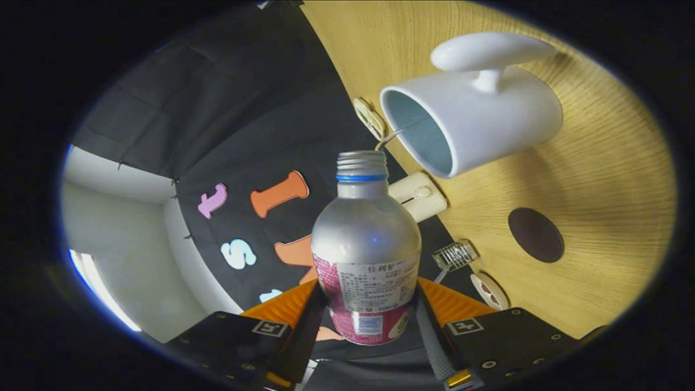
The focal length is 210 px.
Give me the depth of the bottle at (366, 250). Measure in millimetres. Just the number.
91

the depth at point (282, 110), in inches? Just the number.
29.3

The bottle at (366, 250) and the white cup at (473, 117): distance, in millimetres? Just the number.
79

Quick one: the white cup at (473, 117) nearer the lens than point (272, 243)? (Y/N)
Y

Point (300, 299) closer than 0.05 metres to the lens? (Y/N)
N

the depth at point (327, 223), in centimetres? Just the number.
10.3

